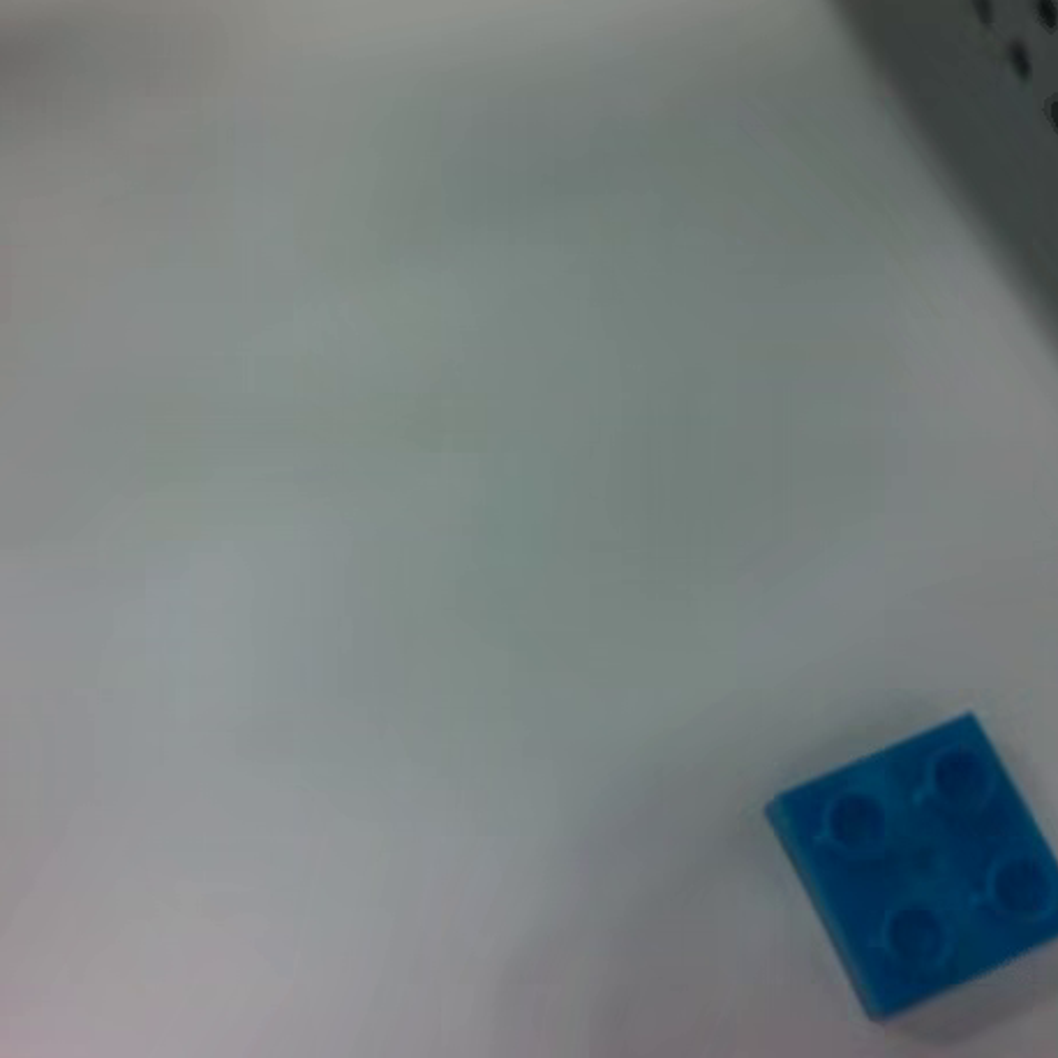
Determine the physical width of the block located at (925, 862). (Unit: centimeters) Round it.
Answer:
3
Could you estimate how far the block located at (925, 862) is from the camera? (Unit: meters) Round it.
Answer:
0.19
